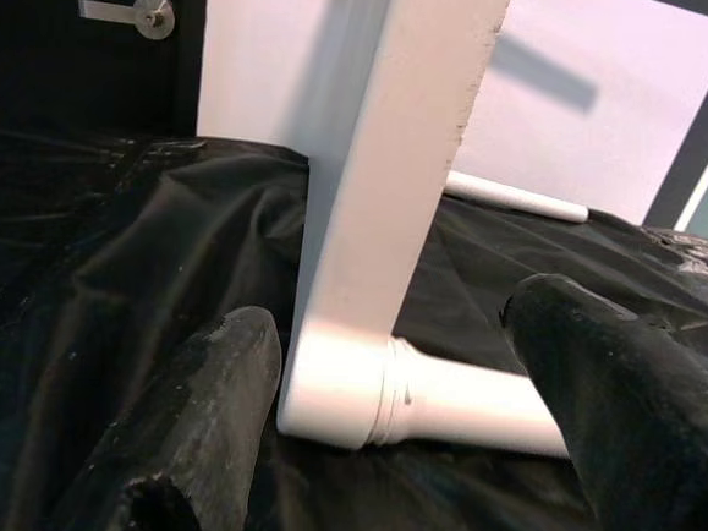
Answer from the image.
Question: Which is more close to camera, the spot at column 302, row 14 or the spot at column 236, row 346?
(a) the spot at column 236, row 346
(b) the spot at column 302, row 14
Answer: a

Question: Please tell me the depth of the spot at column 283, row 23 as seen from the camera.
(a) 17.2 inches
(b) 40.9 inches
(c) 11.2 inches
(d) 26.5 inches
Answer: d

Question: Give the depth of the spot at column 464, row 290 relative to the camera.
(a) 16.2 inches
(b) 26.7 inches
Answer: a

Question: how far apart the spot at column 283, row 23 and the spot at column 236, row 346
(a) 27.3 inches
(b) 5.1 inches
(c) 15.6 inches
(d) 8.9 inches
Answer: a

Question: How far off is the spot at column 251, row 108 from whoever took this picture?
(a) 63.6 inches
(b) 42.2 inches
(c) 28.1 inches
Answer: c

Question: Quick one: depth of the spot at column 64, row 409?
(a) 16.9 inches
(b) 8.0 inches
Answer: b

